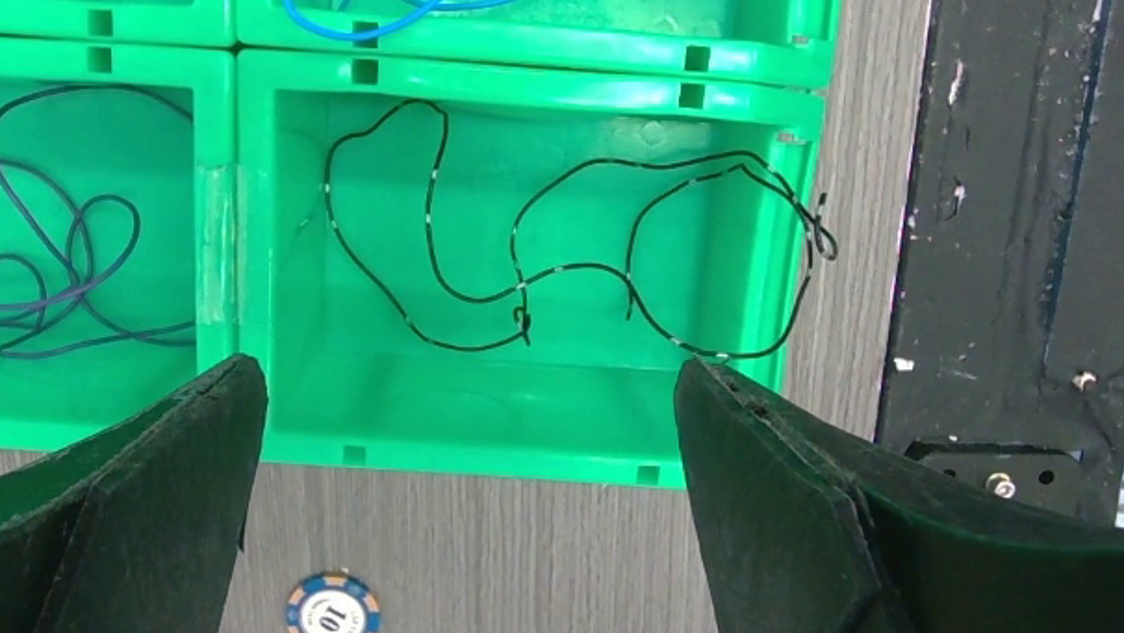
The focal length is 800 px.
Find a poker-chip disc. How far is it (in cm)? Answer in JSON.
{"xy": [336, 613], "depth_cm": 33.9}
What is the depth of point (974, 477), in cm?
32.0
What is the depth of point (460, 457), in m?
0.240
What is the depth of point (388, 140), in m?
0.295
